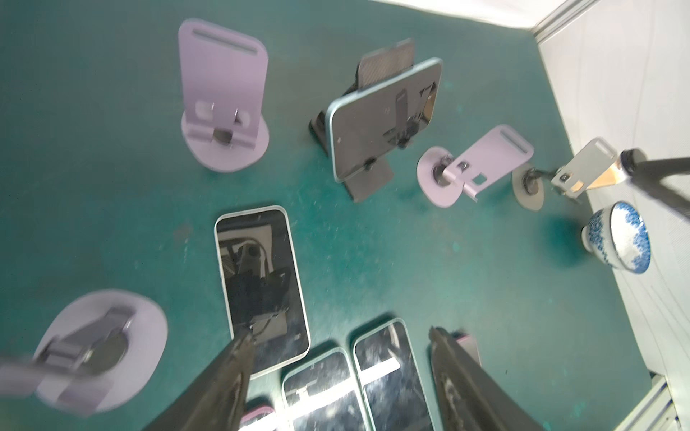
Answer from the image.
Q1. camera frame (x right, y down, z forward): where is the phone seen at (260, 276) relative to the fingertip point, in centimeters?
A1. -8.2, 1.5, 15.3

